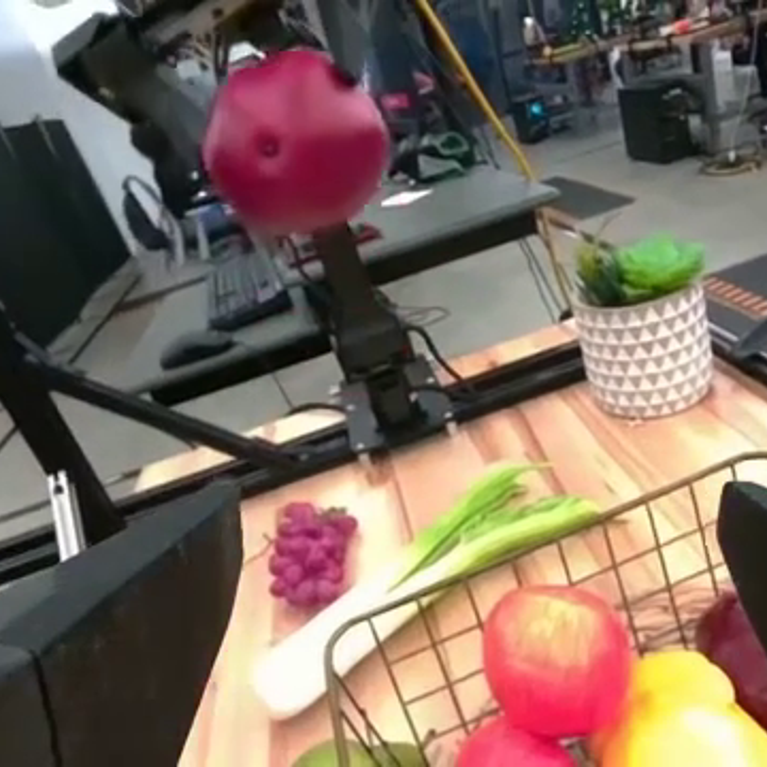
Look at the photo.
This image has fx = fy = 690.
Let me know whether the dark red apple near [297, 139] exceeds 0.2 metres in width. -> no
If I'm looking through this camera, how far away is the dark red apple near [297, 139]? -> Approximately 0.292 metres.
